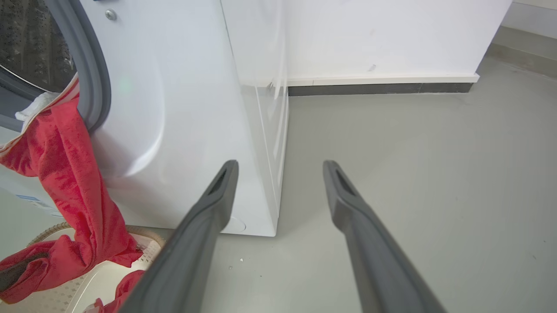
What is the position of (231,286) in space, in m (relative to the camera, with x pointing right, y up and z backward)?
(-0.095, -0.280, -0.444)

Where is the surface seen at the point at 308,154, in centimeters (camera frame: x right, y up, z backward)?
(10.0, -0.2, -67.7)

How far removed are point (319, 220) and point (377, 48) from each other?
0.61 meters

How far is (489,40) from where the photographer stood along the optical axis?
2.117 ft

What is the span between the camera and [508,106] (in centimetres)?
72.0

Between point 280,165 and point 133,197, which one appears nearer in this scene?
point 133,197

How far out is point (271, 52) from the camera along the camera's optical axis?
1.254 ft

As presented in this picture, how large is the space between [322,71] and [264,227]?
62.7cm

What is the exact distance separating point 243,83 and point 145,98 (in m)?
0.12

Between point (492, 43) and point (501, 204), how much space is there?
0.88 meters

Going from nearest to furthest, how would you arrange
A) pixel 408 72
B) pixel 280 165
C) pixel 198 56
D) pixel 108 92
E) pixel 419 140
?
1. pixel 198 56
2. pixel 108 92
3. pixel 280 165
4. pixel 419 140
5. pixel 408 72

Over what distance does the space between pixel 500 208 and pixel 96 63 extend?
0.81 meters

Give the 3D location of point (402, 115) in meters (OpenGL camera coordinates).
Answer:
(0.440, 0.133, -0.746)

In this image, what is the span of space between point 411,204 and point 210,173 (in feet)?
1.61

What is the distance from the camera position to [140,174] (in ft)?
1.08

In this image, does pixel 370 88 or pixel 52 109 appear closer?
pixel 52 109

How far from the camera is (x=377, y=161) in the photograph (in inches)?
24.66

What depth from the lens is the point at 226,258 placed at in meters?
0.48

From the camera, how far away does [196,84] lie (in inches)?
7.95

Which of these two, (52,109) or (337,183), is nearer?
(337,183)

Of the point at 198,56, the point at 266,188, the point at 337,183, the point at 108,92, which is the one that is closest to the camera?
the point at 337,183

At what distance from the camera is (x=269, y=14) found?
35.8 centimetres

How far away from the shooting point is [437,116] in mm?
725
